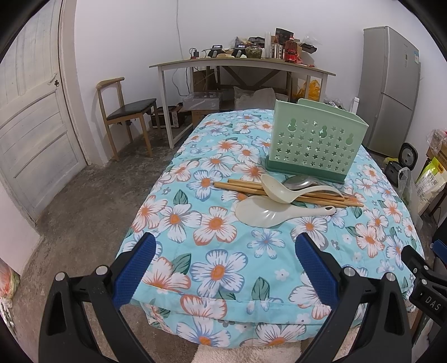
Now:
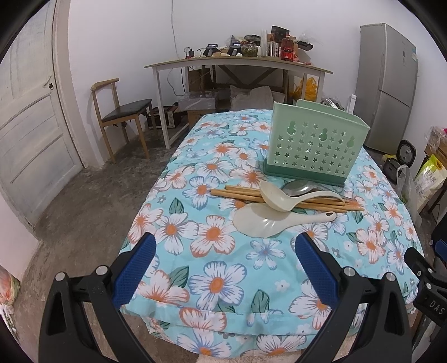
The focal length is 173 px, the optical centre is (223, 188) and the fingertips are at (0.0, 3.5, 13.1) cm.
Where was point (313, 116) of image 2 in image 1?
[313, 114]
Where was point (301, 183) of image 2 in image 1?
[301, 178]
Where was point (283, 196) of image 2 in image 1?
[283, 189]
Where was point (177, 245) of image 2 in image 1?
[181, 233]
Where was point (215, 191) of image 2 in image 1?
[218, 184]
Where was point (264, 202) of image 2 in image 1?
[266, 194]
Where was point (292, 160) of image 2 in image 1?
[293, 156]
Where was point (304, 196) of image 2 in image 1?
[304, 190]
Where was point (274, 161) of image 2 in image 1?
[275, 157]
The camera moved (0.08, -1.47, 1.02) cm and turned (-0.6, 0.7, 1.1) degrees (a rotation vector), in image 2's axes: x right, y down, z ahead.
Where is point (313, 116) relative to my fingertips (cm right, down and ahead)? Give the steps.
Same point in image 1: (313, 114)
Lens distortion: too large to triangulate
Depth by eye: about 23.5 cm
Right of the camera: about 14.6 cm
Down from the camera: about -11.6 cm
Offset = (right, down, depth) - fingertips = (14.6, -11.6, 23.5) - (0.0, 3.5, 13.1) = (14.6, -15.1, 10.4) cm
Would closing now pinch that exact spot? no
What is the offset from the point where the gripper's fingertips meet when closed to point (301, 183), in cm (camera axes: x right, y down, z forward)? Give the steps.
Same point in image 1: (301, 178)
Lens distortion: small
Without the rotation = (301, 178) rotated by (0.6, -0.7, -1.1) degrees = (298, 175)
Disparity in y = 175 - 183 = -8 px, too small to triangulate
Depth by eye: about 27.5 cm
Right of the camera: about 13.4 cm
Down from the camera: about -0.7 cm
Offset = (right, down, depth) - fingertips = (13.4, -0.7, 27.5) - (0.0, 3.5, 13.1) = (13.4, -4.2, 14.4) cm
Would closing now pinch that exact spot? no
